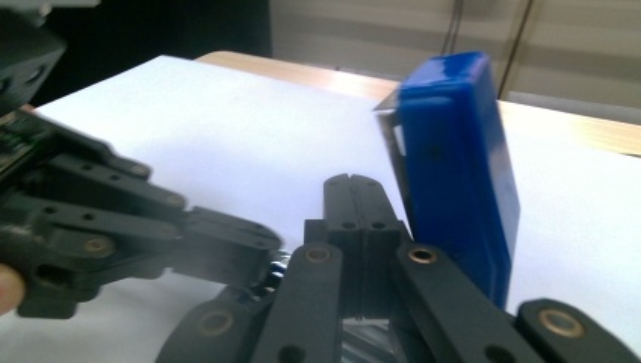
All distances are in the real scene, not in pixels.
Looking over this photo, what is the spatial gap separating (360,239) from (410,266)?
0.014 meters

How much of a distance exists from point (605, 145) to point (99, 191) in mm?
380

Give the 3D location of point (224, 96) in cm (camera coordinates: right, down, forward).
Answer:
(-10.1, -9.0, 34.8)

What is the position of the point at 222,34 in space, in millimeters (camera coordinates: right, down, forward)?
(-288, -437, 972)

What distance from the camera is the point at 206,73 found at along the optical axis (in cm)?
39.8

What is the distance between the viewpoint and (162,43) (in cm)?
80.7

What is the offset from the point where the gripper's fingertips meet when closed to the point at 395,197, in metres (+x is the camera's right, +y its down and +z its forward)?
(0.042, 0.004, 0.108)

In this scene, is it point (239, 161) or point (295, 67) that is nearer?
point (239, 161)

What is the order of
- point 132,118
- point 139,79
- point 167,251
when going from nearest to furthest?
1. point 167,251
2. point 132,118
3. point 139,79

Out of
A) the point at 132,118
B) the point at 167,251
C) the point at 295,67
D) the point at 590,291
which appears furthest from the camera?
the point at 295,67

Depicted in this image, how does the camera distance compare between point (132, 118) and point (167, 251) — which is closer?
point (167, 251)

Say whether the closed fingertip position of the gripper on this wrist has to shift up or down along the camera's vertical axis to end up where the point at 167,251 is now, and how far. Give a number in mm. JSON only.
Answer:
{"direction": "down", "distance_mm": 19}

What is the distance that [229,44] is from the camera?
1.005 metres

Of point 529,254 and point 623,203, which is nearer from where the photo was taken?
point 529,254

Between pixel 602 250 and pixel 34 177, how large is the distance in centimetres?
27.0

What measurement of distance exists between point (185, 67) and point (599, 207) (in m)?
0.439

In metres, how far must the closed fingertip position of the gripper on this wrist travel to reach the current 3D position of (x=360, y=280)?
0.039

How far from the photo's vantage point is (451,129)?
2.39 inches

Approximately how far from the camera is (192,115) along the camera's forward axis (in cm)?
31.9

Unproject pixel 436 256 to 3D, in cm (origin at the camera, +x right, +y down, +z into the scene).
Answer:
(2.4, 1.6, 6.8)

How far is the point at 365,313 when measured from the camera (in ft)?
0.262

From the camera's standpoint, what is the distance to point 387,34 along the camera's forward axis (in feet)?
4.177

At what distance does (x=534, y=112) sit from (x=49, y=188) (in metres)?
0.399

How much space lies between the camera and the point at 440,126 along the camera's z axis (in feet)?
0.201

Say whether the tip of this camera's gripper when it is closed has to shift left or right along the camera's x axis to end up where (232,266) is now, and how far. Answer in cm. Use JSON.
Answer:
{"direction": "left", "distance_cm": 4.5}

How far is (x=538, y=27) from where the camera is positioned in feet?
3.615

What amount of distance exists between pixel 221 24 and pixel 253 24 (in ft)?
0.512
